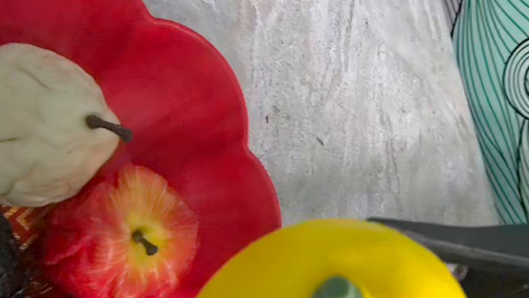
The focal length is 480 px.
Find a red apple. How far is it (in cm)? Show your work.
Position in the image: (118, 244)
Opposite edges: (77, 195), (165, 297)
Size in pixels = √((165 − 77)² + (297 − 195)²) = 135 px
Real size ≈ 5.9 cm
Distance = focal length × real size ÷ size in pixels = 480 × 5.9 ÷ 135 = 21.0 cm
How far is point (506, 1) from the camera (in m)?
0.64
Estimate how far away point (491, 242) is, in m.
0.14
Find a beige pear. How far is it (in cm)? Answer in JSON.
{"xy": [33, 132], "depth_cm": 18.8}
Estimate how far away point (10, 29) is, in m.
0.23
